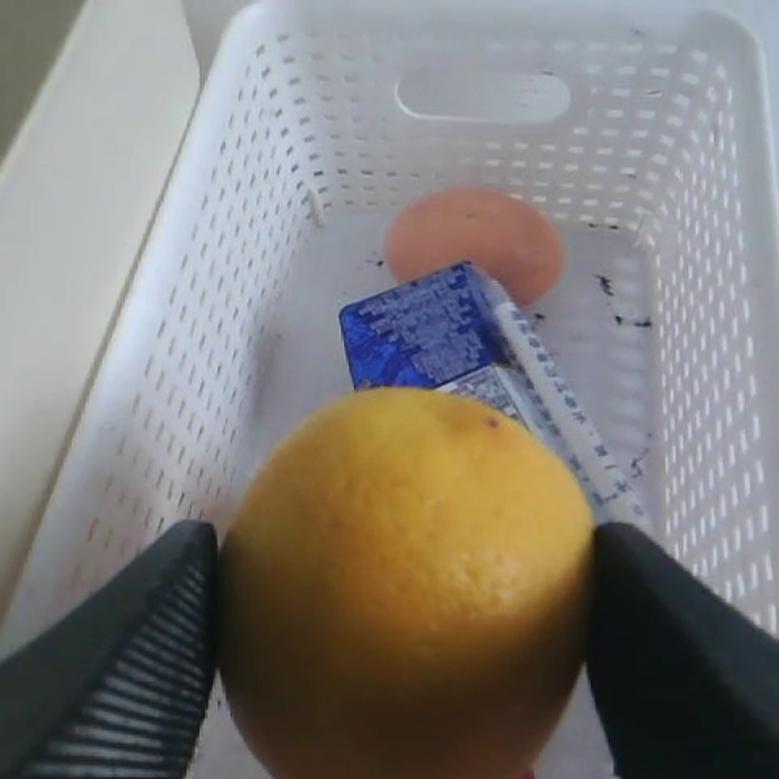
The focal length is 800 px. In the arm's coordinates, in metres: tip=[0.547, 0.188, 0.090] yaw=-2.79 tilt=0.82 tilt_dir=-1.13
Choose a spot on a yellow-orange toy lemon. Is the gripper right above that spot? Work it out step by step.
Yellow-orange toy lemon: pixel (403, 537)
Going straight down, the gripper lands at: (410, 583)
Error right in the picture ~ 0.001 m
Error up in the picture ~ 0.000 m
Picture right, in the arm's axes = (cos(yaw), sin(yaw)) = (cos(-2.79), sin(-2.79)) = (-0.939, -0.344)
Picture up, in the arm's axes = (-sin(yaw), cos(yaw)) = (0.344, -0.939)
Move = error right * picture right + error up * picture up = 0.001 * (-0.939, -0.344) + 0.000 * (0.344, -0.939) = (-0.001, 0.000) m
New position = tip + move = (0.547, 0.188) + (-0.001, 0.000) = (0.546, 0.188) m
Distance to move = sqrt((-0.001)**2 + 0.000**2) = 0.001 m
Lined up (within 0.02 m)? 0.001 < 0.02, so yes
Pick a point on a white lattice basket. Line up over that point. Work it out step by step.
White lattice basket: pixel (695, 325)
Going straight down, the gripper lands at: (410, 583)
Error right in the picture ~ 0.074 m
Error up in the picture ~ 0.085 m
Picture right, in the arm's axes = (cos(yaw), sin(yaw)) = (cos(-2.79), sin(-2.79)) = (-0.939, -0.344)
Picture up, in the arm's axes = (-sin(yaw), cos(yaw)) = (0.344, -0.939)
Move = error right * picture right + error up * picture up = 0.074 * (-0.939, -0.344) + 0.085 * (0.344, -0.939) = (-0.040, -0.105) m
New position = tip + move = (0.547, 0.188) + (-0.040, -0.105) = (0.507, 0.083) m
Distance to move = sqrt((-0.040)**2 + (-0.105)**2) = 0.112 m
Lined up before moving (within 0.02 m)? 0.112 >= 0.02, so no
